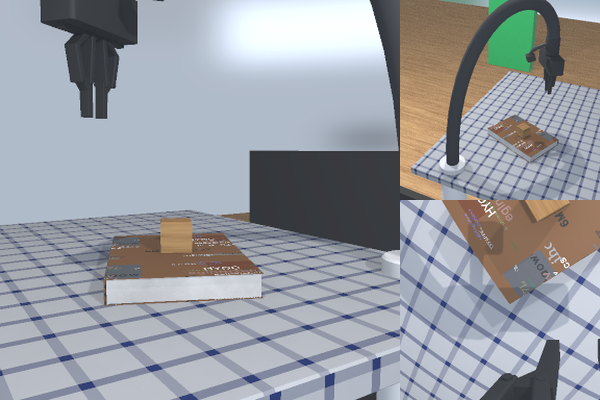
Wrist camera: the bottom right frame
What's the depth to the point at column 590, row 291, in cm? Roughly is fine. 32cm
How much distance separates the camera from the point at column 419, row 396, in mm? 478mm
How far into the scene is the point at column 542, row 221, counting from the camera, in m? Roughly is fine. 0.28m
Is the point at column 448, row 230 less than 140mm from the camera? no
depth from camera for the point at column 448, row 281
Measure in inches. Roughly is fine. 15in
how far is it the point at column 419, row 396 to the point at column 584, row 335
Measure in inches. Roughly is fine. 14in
